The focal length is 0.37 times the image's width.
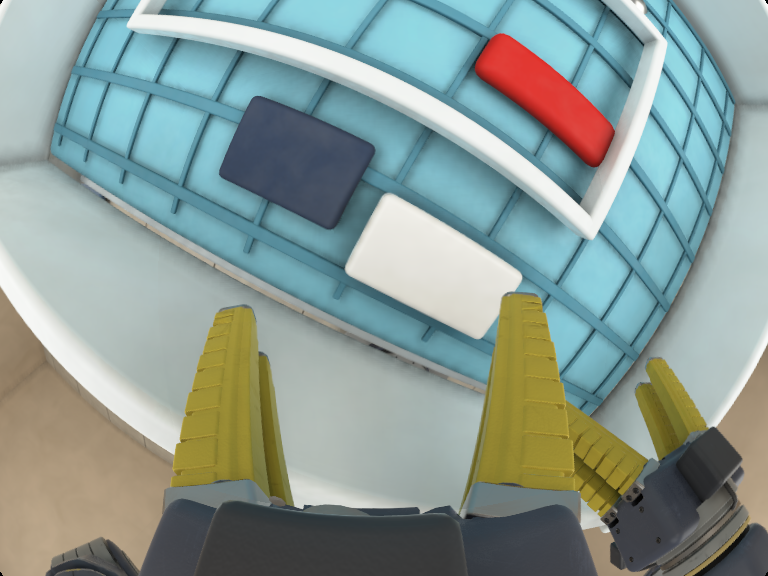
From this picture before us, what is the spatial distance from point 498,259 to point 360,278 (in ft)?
0.459

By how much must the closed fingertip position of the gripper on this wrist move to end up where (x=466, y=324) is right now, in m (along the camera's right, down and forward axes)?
(0.091, 0.015, 0.151)

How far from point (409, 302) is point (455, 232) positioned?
0.271ft

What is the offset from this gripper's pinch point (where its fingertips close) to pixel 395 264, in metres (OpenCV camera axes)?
(0.015, -0.047, 0.128)

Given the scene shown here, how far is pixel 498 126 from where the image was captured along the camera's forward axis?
0.863 feet

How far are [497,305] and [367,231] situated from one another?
15.5 cm

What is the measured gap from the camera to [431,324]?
0.337m

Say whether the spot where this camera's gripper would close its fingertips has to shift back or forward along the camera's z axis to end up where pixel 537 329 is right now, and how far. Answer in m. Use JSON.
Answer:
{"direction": "back", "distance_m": 0.046}

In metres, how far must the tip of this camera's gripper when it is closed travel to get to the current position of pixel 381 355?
0.225

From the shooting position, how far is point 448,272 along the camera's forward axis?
27.6 centimetres

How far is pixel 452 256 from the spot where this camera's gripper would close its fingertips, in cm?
15.3

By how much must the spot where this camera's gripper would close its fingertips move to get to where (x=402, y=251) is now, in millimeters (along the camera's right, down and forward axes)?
(21, -59, 123)

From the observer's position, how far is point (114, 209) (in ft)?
0.931

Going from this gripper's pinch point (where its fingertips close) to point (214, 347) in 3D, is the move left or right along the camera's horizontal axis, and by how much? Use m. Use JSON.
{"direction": "left", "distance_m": 0.064}

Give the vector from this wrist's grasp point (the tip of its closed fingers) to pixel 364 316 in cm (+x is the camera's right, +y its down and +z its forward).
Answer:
(-2.0, 1.0, 19.7)

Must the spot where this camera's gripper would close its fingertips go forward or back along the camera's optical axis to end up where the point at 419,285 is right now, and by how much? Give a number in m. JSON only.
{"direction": "forward", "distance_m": 0.135}

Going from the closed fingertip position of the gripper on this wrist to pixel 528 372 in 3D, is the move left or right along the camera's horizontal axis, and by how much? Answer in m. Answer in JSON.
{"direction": "right", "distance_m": 0.048}

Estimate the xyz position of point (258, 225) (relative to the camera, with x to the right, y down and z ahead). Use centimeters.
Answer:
(-14.0, -7.0, 29.5)

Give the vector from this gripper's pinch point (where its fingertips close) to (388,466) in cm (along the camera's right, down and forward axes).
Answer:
(0.7, 12.3, 6.2)

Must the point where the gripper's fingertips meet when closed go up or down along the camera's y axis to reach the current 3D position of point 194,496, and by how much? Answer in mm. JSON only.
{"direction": "down", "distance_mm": 22}
